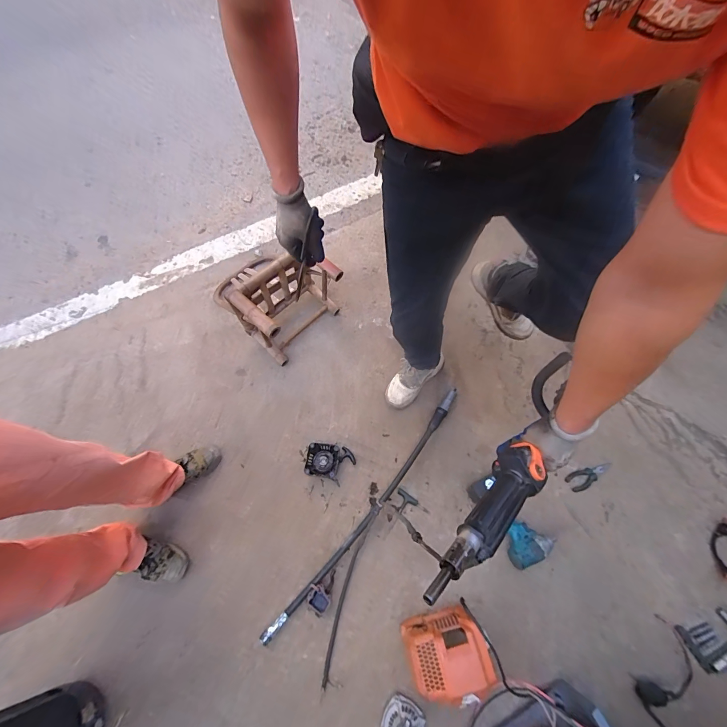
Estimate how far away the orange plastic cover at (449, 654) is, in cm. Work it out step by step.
Edges: (433, 611), (459, 703)
Actual size across the line of sight ≈ 23.1 cm
Size in the image = sqrt((459 - 433)^2 + (703 - 611)^2) = 96 px
Focal length ≈ 320 px
Depth = focal length * actual size / size in the image = 320 * 23.1 / 96 = 77.0 cm
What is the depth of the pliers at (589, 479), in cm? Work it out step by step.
Edges: (568, 483), (609, 464)
Actual size across the line of sight ≈ 14.4 cm
Size in the image = sqrt((609 - 568)^2 + (483 - 464)^2) = 45 px
Depth = focal length * actual size / size in the image = 320 * 14.4 / 45 = 102.4 cm
